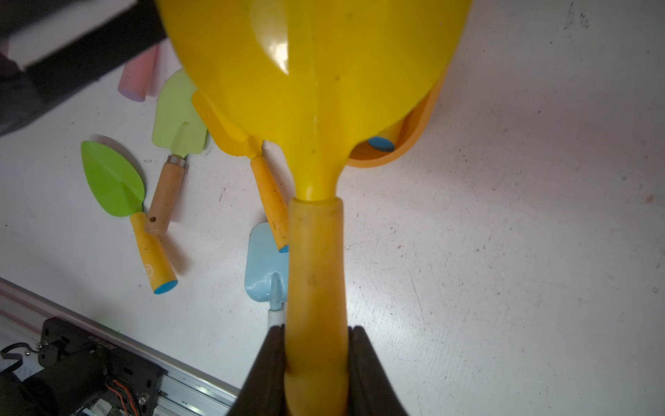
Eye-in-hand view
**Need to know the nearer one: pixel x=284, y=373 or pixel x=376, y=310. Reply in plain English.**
That would be pixel x=284, y=373.

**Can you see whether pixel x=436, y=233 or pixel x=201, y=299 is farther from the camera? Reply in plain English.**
Pixel x=201, y=299 is further away.

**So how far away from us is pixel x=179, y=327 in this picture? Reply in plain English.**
30.9 cm.

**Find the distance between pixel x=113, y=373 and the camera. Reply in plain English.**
It's about 31.9 cm away.

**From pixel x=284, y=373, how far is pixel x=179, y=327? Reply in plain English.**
That's roughly 32.0 cm.

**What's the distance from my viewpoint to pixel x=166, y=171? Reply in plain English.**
27.6 cm.

